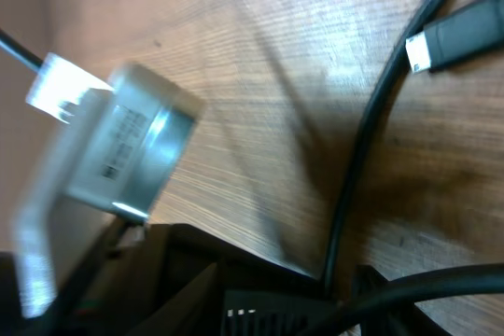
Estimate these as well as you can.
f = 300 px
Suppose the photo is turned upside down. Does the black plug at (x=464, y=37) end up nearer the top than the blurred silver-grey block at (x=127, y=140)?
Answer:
no
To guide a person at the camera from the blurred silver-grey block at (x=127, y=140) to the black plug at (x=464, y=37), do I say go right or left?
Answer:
right
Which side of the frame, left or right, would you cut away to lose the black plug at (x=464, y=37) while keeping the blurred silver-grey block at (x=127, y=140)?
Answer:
right
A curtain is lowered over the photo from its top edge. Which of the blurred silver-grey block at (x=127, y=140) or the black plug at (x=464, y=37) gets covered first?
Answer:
the black plug
